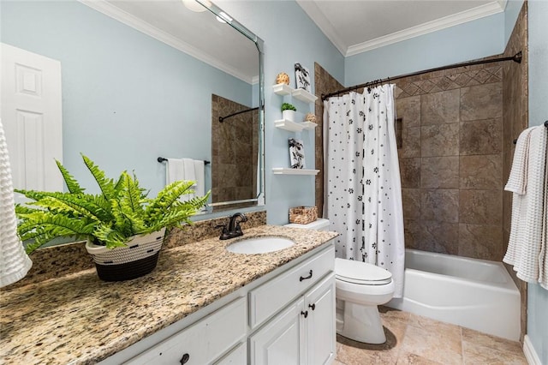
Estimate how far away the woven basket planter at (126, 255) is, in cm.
76.4
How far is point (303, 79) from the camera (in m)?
2.049
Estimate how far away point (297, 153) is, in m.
1.991
